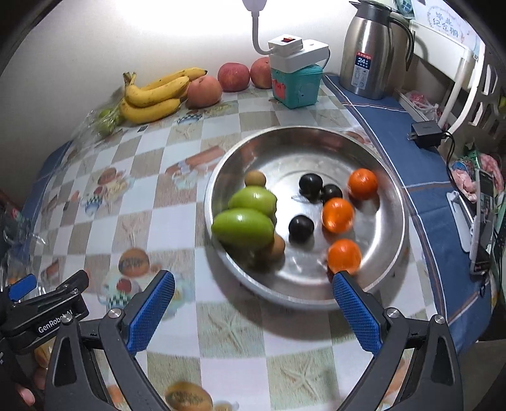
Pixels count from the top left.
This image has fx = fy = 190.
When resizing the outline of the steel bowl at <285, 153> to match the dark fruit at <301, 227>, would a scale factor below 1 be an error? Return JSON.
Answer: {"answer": "no"}
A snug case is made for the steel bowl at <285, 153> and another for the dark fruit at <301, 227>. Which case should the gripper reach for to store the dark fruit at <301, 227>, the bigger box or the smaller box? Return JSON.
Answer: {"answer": "the smaller box"}
